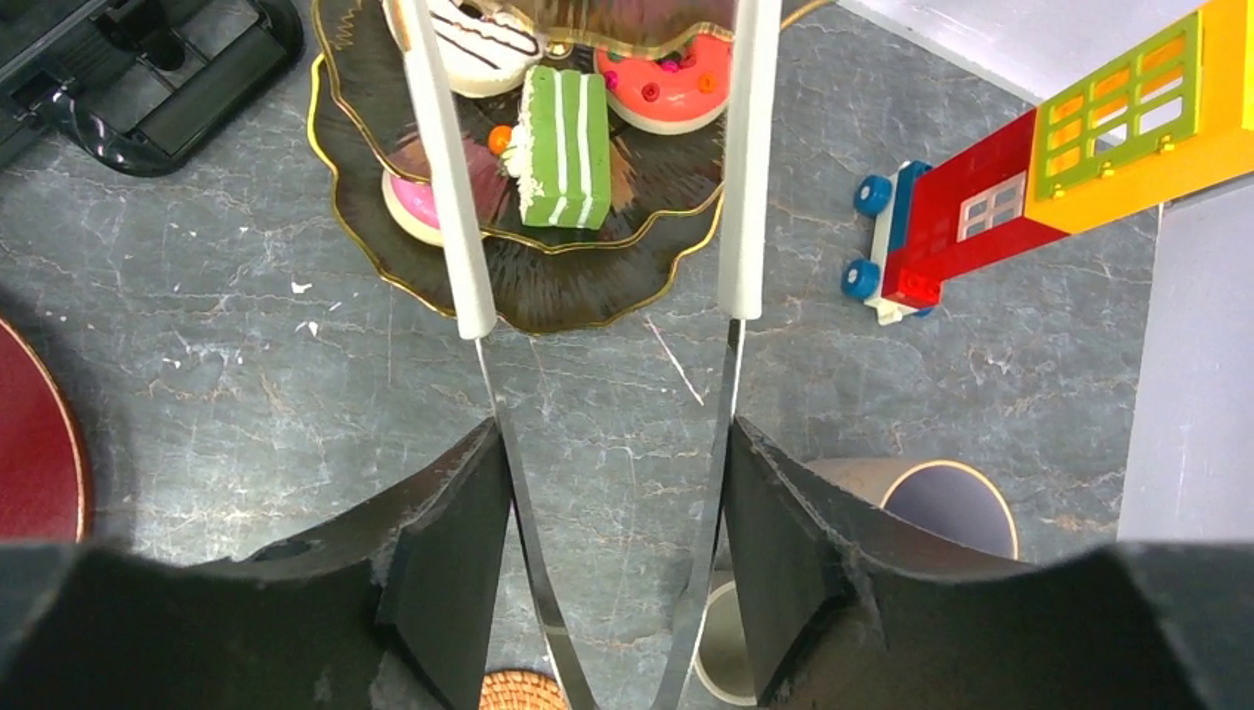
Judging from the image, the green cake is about 7 centimeters long.
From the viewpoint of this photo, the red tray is 32 centimeters away.
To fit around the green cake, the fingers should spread 4 centimeters.
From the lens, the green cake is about 26 centimeters away.
